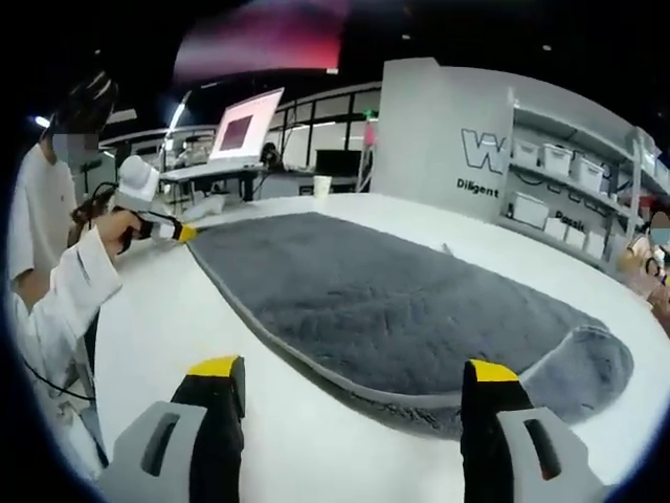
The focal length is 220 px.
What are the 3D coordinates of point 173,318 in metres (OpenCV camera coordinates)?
(-0.166, 0.054, 0.160)

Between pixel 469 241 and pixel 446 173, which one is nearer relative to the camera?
pixel 469 241

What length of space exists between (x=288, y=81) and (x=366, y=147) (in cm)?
295.9

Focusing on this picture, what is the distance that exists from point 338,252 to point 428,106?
285.8 cm

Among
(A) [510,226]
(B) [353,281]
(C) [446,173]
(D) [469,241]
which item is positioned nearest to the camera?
(B) [353,281]

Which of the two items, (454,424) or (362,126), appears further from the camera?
(362,126)

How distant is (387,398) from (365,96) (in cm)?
431.0

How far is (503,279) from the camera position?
0.305 m

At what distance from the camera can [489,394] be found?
65 millimetres

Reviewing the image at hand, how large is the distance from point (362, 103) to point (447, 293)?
4.177 meters

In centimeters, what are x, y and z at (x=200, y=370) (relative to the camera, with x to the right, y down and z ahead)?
(-6.9, 5.2, 7.9)

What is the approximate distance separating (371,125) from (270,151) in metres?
1.564

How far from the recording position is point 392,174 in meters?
2.718

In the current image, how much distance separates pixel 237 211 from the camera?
566mm

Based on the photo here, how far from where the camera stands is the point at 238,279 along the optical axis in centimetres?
23.6

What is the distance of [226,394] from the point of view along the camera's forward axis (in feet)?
0.218

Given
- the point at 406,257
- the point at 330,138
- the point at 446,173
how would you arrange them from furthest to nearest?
the point at 330,138, the point at 446,173, the point at 406,257

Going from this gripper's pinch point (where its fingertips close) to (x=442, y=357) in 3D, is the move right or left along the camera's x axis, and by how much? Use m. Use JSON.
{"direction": "right", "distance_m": 0.065}

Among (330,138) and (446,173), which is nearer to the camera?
(446,173)

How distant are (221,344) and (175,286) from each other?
12.4 centimetres

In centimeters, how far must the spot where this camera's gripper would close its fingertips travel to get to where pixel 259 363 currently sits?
7.7

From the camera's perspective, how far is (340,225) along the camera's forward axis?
18.69 inches

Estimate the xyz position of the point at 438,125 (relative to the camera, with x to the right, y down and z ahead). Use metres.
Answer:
(1.128, -1.684, 2.204)

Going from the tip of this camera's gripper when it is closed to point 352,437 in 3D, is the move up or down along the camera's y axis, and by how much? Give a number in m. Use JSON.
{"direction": "down", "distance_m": 0.044}

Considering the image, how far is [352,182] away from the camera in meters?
2.855

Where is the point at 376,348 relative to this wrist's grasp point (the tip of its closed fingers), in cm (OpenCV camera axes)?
(1.2, 1.3, 3.6)

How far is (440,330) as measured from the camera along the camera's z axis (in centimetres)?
18.6
